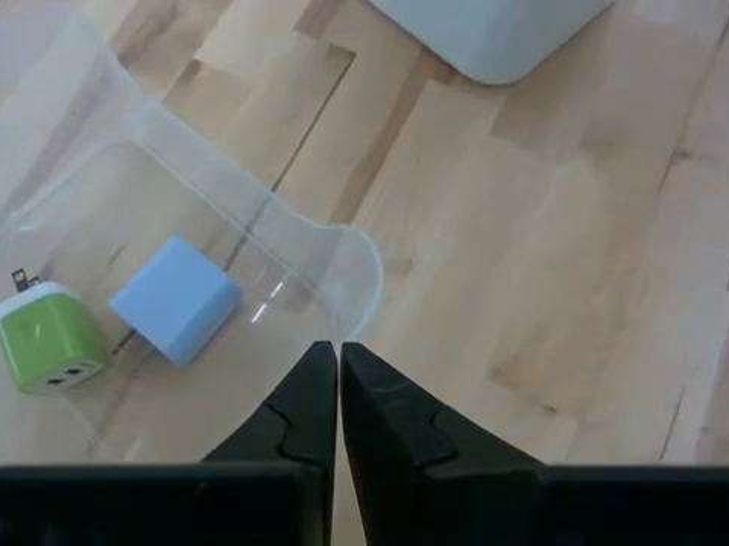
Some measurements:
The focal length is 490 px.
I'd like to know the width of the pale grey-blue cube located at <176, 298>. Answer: 0.043 m.
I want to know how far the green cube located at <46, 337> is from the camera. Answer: 0.203 m.
